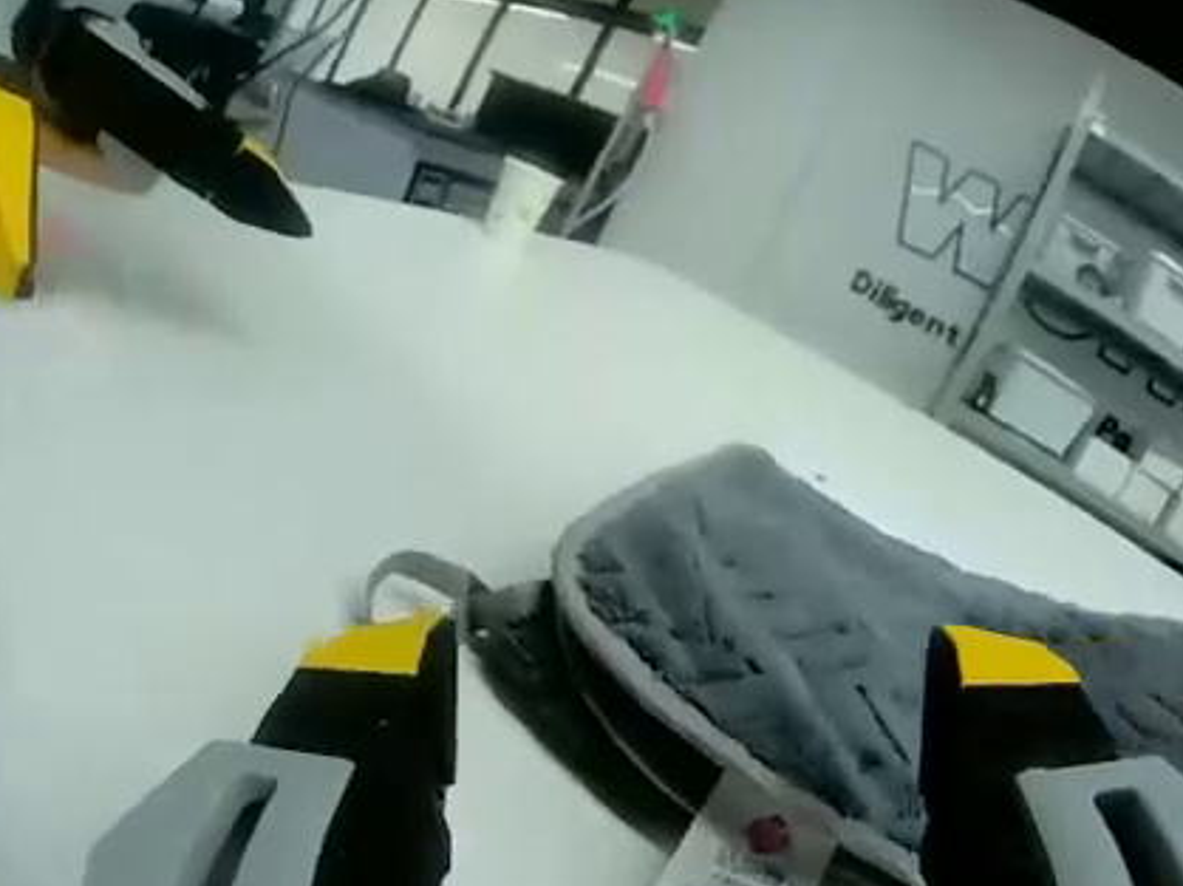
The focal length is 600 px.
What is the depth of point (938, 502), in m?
0.462
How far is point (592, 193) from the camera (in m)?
2.701
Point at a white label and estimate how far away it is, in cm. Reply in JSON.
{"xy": [774, 856], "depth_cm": 9.2}
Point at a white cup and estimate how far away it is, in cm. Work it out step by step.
Location: (522, 191)
Edges: (508, 234), (534, 168)
Apparent size = sqrt((534 - 508)**2 + (234 - 168)**2) = 71 px
Physical size ~ 7.8 cm
Depth = focal length * physical size / apparent size = 600 * 7.8 / 71 = 65.9 cm
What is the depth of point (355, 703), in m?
0.068
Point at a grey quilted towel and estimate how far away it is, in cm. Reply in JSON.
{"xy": [782, 615], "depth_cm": 15.6}
